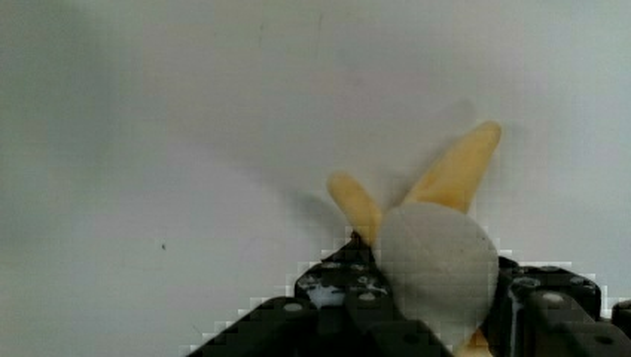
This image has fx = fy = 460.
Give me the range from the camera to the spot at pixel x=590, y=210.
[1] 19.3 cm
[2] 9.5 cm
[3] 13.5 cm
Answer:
1
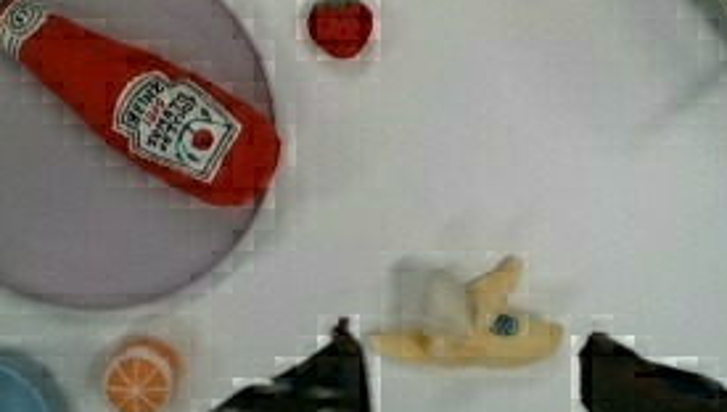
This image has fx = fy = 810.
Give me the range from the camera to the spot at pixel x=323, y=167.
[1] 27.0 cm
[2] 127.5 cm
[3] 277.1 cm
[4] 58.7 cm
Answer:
4
